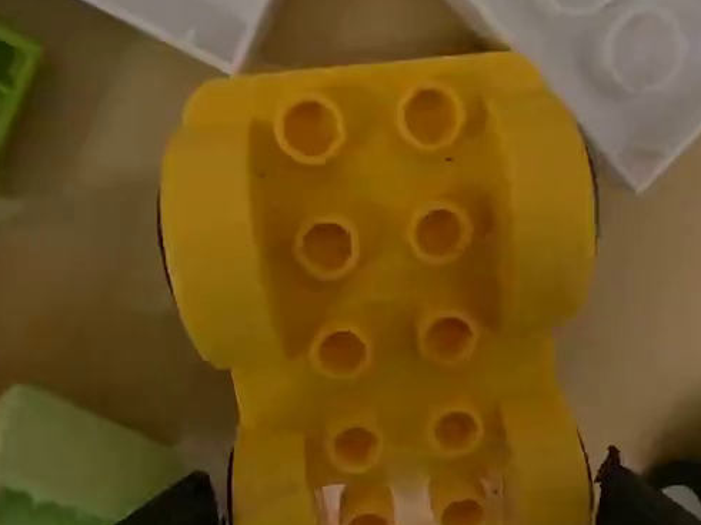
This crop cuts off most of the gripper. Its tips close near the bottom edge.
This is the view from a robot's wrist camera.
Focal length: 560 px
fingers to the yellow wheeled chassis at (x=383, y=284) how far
approx 3.9 centimeters
